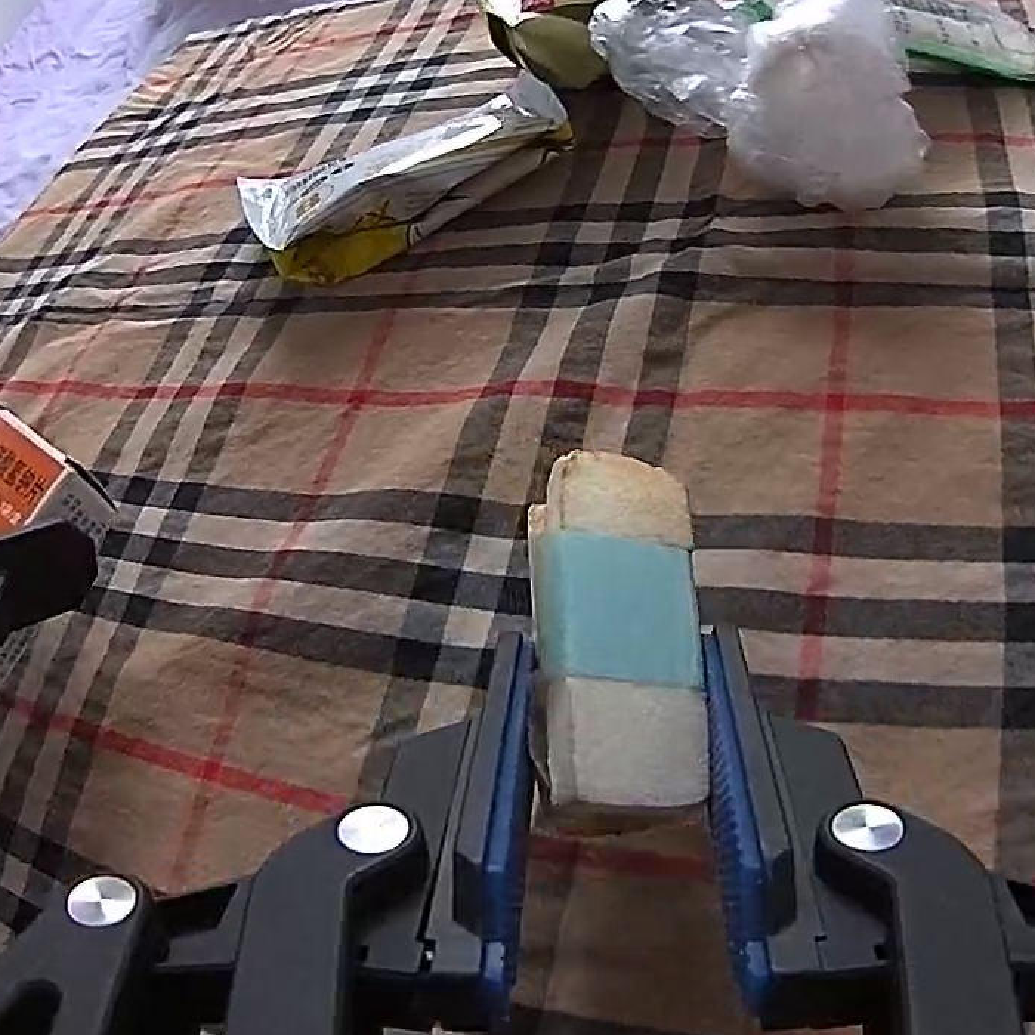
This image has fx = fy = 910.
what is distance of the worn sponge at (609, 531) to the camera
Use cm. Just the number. 11.7
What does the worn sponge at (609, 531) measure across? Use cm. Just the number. 2.0
